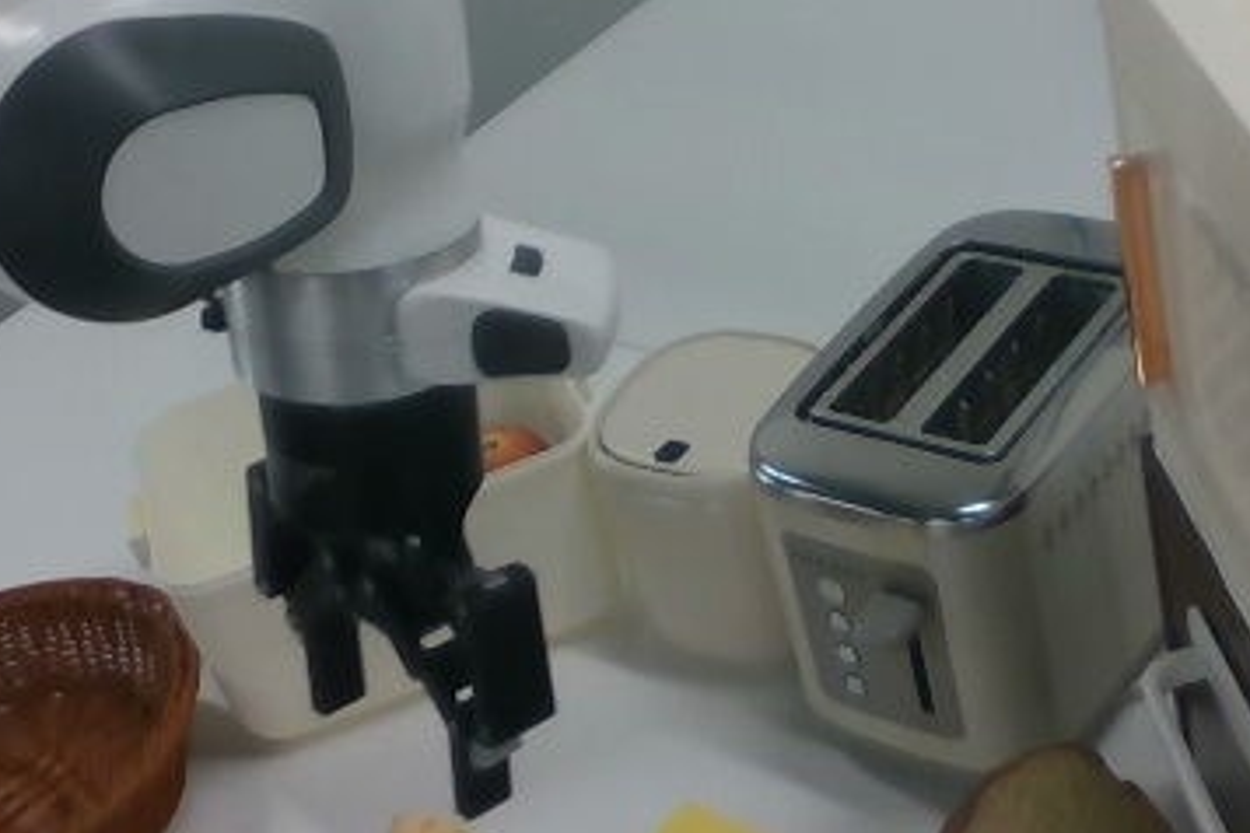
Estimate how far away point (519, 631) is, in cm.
71.5
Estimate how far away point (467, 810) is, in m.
0.753
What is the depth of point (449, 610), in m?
0.744
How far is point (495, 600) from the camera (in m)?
0.704
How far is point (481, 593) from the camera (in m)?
0.703
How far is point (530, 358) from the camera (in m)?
0.684
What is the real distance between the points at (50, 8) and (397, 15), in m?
0.102
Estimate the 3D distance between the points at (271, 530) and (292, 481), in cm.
8.8
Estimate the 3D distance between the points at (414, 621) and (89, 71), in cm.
24.6
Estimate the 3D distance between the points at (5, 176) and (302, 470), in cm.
17.0
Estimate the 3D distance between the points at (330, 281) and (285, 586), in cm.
19.1
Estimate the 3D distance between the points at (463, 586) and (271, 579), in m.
0.124
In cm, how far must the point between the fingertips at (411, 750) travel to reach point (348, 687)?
4.3
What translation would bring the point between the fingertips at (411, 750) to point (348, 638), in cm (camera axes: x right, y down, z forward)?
-2.7, -3.9, 2.0
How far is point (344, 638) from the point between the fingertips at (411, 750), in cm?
5.2
